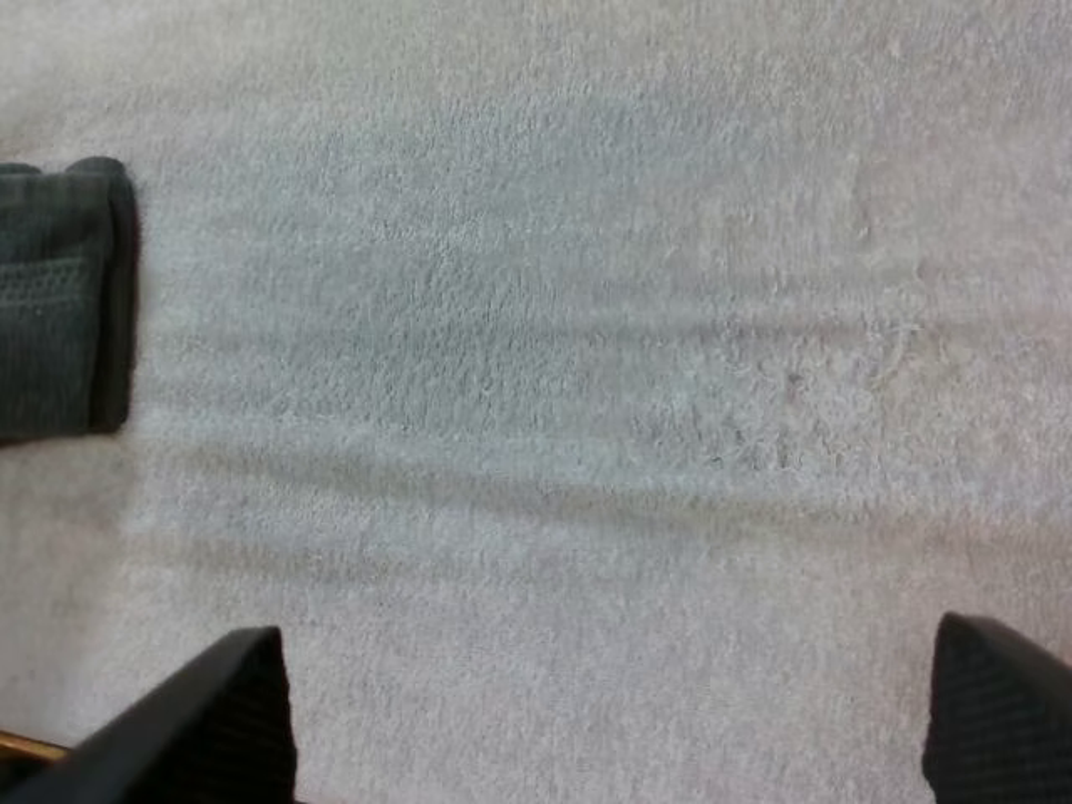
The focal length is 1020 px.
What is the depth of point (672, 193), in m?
0.416
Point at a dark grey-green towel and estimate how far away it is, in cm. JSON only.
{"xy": [69, 226], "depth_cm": 55.5}
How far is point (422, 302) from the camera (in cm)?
46.4
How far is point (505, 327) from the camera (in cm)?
44.0
